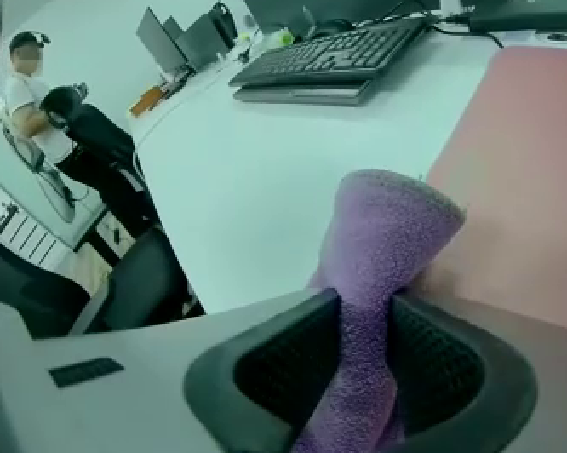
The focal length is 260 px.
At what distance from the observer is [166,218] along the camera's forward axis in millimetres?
377

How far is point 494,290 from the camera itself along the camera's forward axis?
107mm

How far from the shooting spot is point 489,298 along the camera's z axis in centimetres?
10.8

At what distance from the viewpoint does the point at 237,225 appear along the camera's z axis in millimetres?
271

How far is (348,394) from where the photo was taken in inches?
4.24

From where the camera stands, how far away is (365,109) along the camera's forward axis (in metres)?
0.266

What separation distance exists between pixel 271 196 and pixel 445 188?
0.167 m

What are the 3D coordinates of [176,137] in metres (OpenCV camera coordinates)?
(-0.273, -0.205, 0.626)

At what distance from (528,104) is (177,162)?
1.779 ft

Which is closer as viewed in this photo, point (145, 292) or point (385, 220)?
point (385, 220)

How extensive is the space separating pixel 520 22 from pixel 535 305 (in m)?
0.374

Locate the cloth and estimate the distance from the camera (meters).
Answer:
[380,242], 0.096 meters

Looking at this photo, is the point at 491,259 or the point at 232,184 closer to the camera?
the point at 491,259

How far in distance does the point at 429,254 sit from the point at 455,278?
0.051 meters

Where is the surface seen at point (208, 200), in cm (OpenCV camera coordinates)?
(-9.4, -3.1, 33.6)

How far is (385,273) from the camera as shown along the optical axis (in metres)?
0.095

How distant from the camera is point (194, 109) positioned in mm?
719

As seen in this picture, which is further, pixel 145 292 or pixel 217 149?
pixel 145 292
